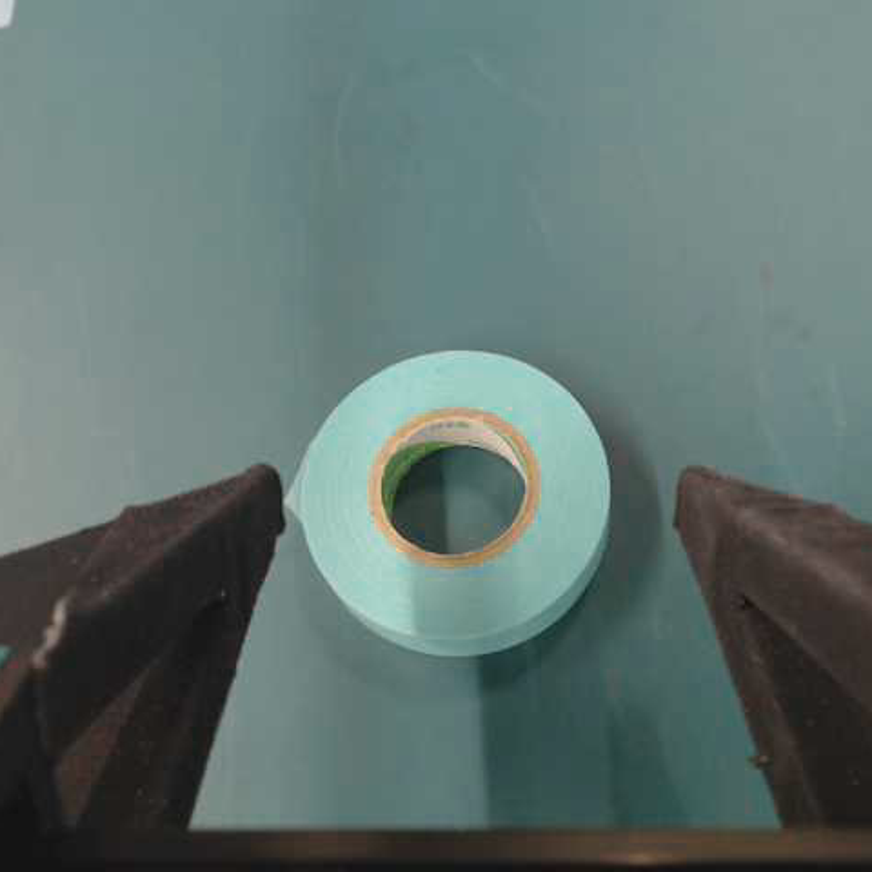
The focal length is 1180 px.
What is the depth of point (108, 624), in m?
0.099
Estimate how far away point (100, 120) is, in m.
0.258
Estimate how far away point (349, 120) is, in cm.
25.0
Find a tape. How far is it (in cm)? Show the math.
Position in the image: (480, 600)
Edges: (332, 586), (588, 416)
Apparent size = √((588 − 332)² + (586 − 416)²) = 307 px
Actual size ≈ 5.3 cm
Depth = focal length × actual size ÷ apparent size = 1180 × 5.3 ÷ 307 = 20.4 cm
